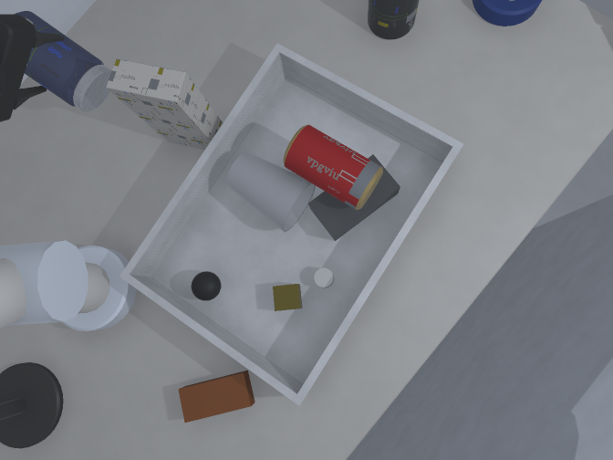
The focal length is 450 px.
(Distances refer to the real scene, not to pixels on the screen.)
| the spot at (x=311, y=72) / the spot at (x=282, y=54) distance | 5.0 cm. |
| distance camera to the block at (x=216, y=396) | 62.9 cm. |
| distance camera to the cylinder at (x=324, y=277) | 64.1 cm. |
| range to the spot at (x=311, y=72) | 65.1 cm. |
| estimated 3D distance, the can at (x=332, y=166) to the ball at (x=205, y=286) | 24.5 cm. |
